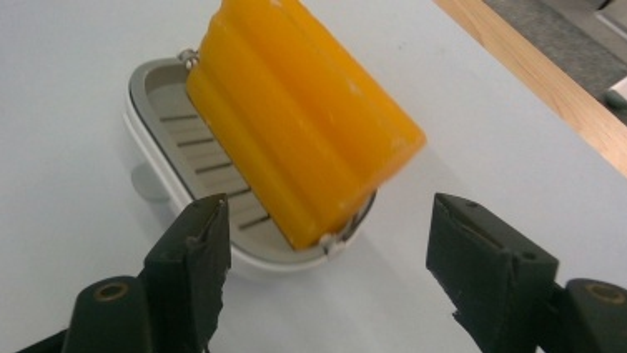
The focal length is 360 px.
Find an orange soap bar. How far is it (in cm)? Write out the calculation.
Pixel: (318, 137)
Edge pixels: (233, 160), (347, 53)
Size in pixels = sqrt((347 - 233)^2 + (160 - 53)^2) = 156 px
Actual size: about 7.0 cm
Distance = focal length * actual size / size in pixels = 360 * 7.0 / 156 = 16.2 cm
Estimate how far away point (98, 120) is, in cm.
22.2
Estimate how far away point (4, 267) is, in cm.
18.5
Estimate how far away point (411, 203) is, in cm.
21.3
